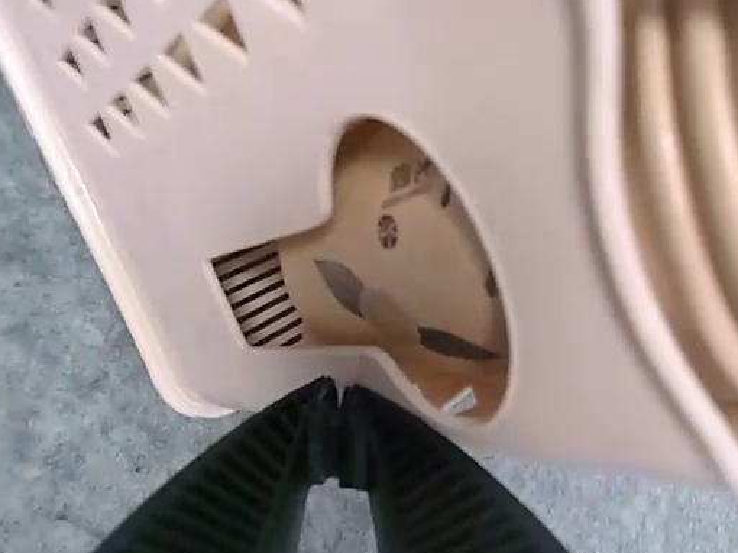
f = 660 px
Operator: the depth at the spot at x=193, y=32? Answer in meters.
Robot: Around 0.124 m.
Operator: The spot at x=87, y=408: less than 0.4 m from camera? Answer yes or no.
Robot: Yes.
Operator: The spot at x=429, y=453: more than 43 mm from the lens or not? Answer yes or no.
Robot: Yes.
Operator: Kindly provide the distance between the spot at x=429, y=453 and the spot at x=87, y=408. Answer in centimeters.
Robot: Around 12.1 cm.
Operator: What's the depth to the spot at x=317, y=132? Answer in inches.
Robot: Around 4.4 in.
